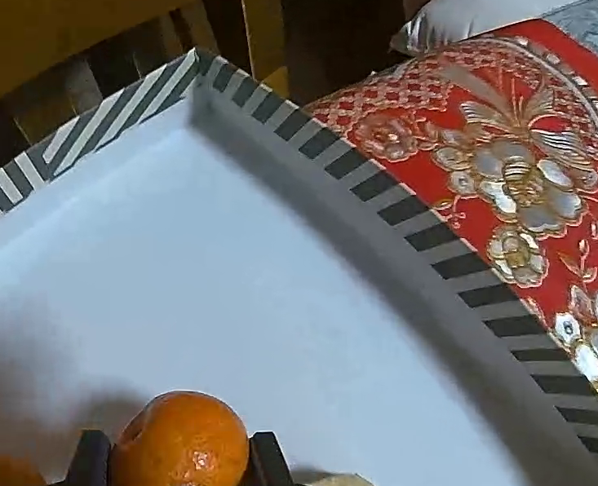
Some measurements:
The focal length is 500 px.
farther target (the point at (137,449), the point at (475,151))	the point at (475,151)
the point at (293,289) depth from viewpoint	17 cm
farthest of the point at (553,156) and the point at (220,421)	the point at (553,156)
